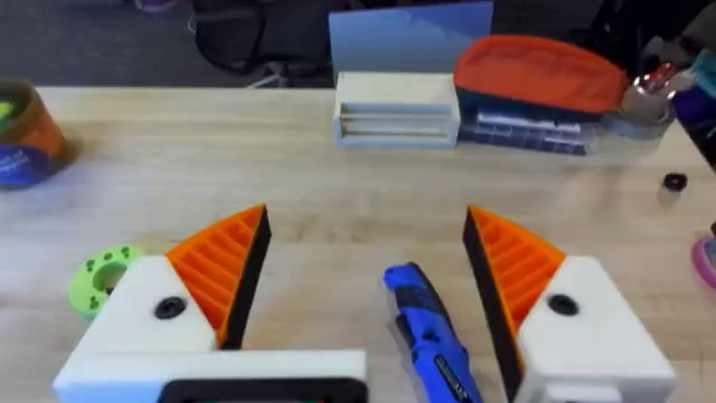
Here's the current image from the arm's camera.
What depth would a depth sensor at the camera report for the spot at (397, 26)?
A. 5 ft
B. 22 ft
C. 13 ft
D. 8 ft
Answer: A.
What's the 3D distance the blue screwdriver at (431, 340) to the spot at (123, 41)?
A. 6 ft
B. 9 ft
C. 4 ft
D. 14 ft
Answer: B.
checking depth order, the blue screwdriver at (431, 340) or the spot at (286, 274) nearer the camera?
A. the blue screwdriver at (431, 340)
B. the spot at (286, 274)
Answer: A.
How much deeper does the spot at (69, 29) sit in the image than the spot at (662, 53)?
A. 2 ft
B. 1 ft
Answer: A.
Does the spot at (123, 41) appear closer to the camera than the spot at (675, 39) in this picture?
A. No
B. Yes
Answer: A.
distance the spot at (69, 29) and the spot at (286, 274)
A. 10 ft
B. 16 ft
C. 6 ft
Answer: A.
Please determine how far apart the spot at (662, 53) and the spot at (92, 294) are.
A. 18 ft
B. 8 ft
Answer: B.
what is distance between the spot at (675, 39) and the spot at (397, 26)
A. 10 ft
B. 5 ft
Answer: B.
